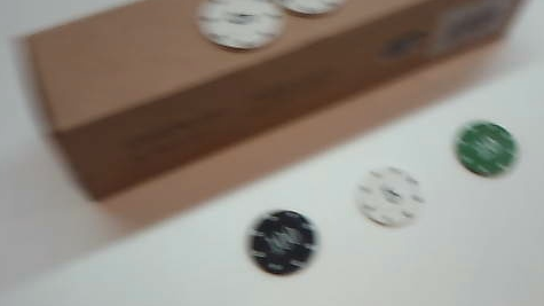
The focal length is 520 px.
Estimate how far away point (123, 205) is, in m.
0.29
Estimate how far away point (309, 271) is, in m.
0.29
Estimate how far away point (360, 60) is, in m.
0.30
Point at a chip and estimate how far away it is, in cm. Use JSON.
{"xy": [486, 149], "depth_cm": 32.7}
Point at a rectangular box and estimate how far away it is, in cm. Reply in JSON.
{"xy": [286, 70], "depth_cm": 27.6}
